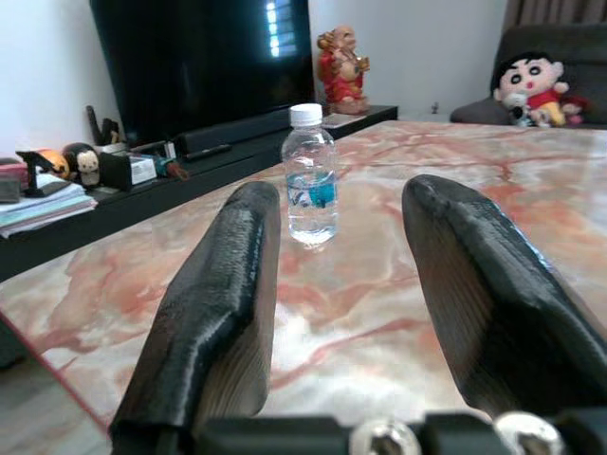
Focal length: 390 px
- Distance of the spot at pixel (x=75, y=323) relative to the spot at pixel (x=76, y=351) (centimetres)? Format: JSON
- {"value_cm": 3.7}
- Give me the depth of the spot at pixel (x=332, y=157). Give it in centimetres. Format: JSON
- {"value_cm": 37.4}
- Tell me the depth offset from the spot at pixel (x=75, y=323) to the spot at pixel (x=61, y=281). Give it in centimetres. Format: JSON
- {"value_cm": 6.7}
